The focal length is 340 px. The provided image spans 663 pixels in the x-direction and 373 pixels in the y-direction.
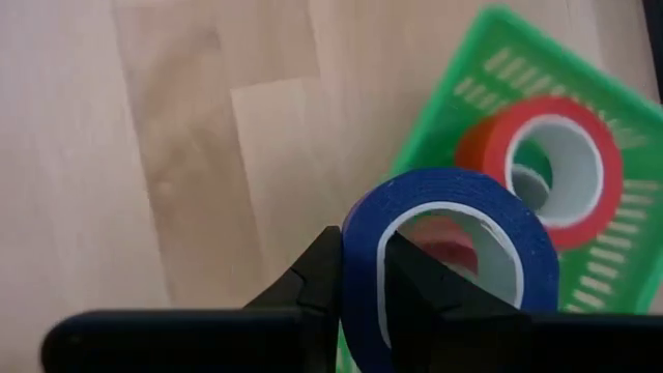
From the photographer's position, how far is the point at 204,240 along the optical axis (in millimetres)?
164

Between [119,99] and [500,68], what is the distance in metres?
0.173

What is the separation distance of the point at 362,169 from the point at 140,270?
11.9cm

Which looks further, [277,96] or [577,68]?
[277,96]

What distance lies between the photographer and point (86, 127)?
0.158 m

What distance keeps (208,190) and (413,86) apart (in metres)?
0.118

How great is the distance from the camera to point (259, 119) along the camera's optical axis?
0.167 meters

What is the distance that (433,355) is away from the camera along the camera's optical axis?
2.46 inches

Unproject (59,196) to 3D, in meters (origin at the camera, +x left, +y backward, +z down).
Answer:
(0.127, -0.156, 0.004)

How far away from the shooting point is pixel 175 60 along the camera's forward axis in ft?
0.534

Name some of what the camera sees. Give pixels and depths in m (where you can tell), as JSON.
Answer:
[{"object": "blue tape roll", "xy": [450, 254], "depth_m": 0.115}, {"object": "green bin", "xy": [479, 75]}]

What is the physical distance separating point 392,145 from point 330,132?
0.107 feet

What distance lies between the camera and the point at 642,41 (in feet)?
0.631

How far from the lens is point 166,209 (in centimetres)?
16.2

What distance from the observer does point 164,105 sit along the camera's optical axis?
0.162m

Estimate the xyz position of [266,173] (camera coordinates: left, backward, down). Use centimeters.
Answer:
(3.2, -16.8, -0.7)

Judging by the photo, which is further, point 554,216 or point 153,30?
point 153,30

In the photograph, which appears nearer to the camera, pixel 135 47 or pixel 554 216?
pixel 554 216
